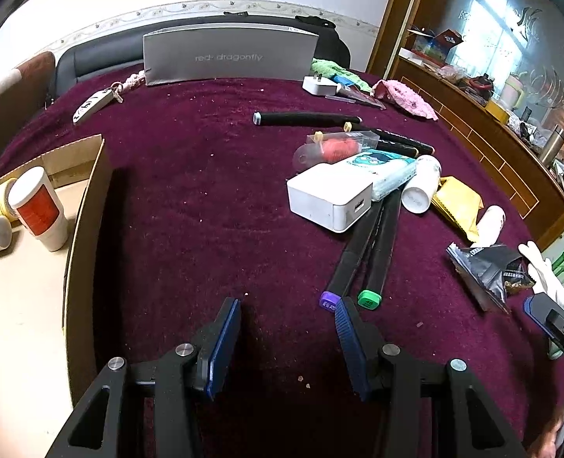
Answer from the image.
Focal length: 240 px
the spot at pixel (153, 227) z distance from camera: 14.9 cm
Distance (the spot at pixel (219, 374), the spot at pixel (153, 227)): 11.5 cm
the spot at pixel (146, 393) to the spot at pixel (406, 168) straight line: 23.2 cm
